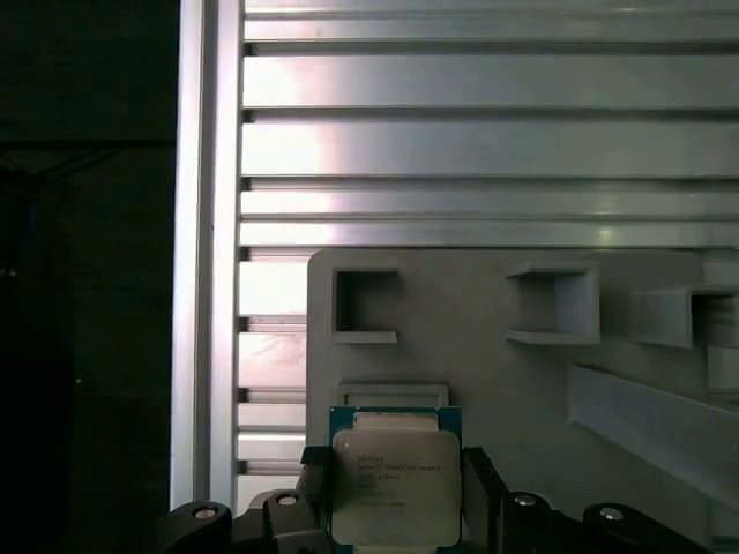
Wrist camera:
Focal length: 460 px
Report the depth value at the cpu @ (x=395, y=486). Roughly is fine.
Answer: ~15 cm
I want the one farther from the camera, pixel (x=52, y=146) or pixel (x=340, y=126).
Answer: Pixel (x=52, y=146)
Find the depth of pixel (x=23, y=128). Roughly is fine.
Answer: ~112 cm
I want to know how far pixel (x=157, y=240) is from the cpu @ (x=395, y=486). Roughly is fine.
Answer: ~109 cm
